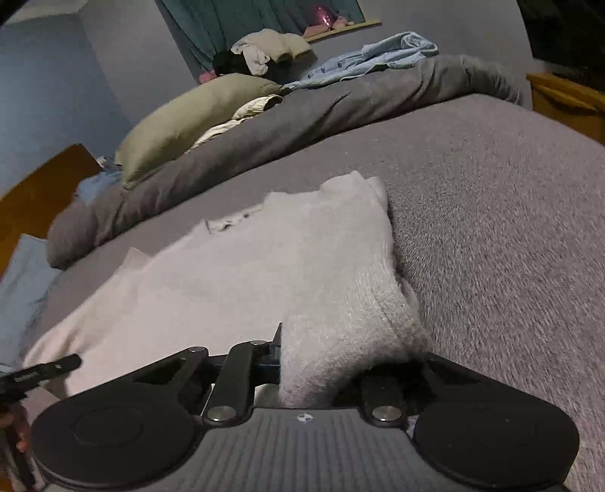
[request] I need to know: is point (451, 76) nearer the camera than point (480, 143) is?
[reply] nope
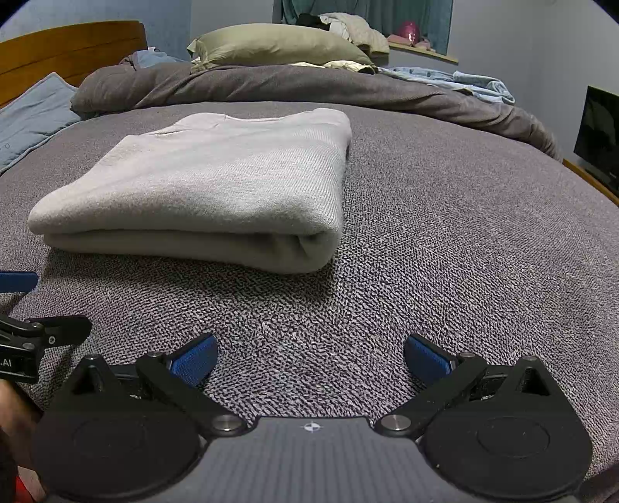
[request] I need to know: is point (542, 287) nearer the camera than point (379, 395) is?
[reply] nope
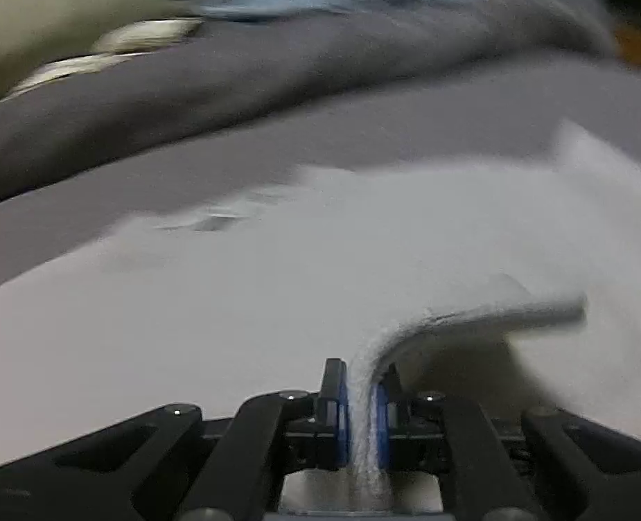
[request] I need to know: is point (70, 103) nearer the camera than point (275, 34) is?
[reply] yep
